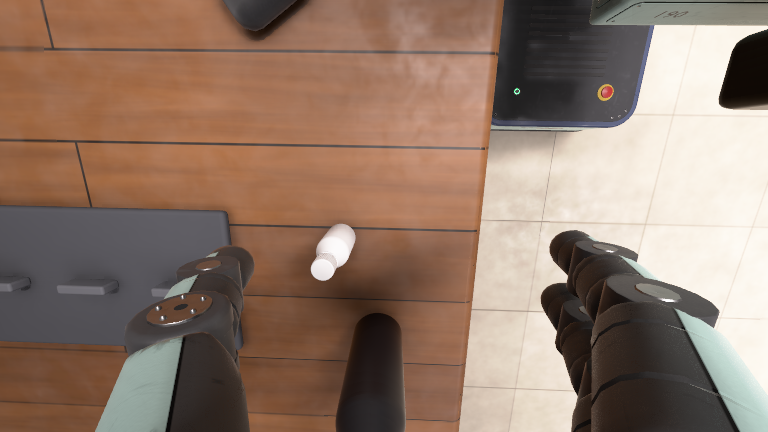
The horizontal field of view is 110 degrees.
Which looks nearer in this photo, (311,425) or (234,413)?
(234,413)

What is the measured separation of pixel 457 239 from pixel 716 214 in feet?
5.177

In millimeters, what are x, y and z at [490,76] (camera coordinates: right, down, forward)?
(117, -154, 301)

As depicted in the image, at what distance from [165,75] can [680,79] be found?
1629 mm

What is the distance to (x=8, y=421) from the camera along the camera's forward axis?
441mm

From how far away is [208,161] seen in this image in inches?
13.05

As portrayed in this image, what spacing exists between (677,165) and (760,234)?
51.6cm

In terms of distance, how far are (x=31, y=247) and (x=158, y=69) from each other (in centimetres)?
28.9

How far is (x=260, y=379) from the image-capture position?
406mm

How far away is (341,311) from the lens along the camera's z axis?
374mm

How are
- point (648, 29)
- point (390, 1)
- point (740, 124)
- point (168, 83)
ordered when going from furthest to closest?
point (740, 124)
point (648, 29)
point (168, 83)
point (390, 1)

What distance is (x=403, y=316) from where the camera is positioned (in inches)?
14.69

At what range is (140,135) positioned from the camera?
32.7 centimetres

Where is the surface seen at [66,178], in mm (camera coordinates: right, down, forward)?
(-398, -47, 342)

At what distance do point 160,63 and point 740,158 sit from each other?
1.898 m

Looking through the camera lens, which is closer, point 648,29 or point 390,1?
point 390,1

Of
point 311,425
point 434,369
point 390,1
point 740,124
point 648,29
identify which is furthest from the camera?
point 740,124

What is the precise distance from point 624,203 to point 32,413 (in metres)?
1.801

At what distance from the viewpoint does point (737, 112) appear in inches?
42.53

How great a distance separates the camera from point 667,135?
1.108 m

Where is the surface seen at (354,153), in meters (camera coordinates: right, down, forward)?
(-0.035, -0.074, 0.324)

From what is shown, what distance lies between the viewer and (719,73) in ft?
3.445

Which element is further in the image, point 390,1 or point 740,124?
point 740,124
